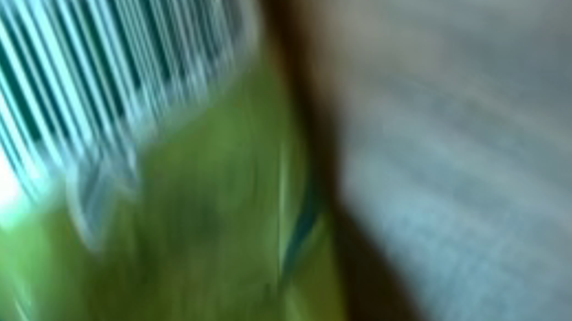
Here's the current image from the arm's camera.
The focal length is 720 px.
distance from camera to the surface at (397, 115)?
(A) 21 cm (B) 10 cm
B
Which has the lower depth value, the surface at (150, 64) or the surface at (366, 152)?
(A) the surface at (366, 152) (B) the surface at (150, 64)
B
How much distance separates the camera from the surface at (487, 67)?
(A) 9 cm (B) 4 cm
A
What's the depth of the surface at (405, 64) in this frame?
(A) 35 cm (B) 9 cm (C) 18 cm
B
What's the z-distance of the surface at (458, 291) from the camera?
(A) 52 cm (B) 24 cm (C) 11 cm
C
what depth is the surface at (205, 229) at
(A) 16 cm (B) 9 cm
B
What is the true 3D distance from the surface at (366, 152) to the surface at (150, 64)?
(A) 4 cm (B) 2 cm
A
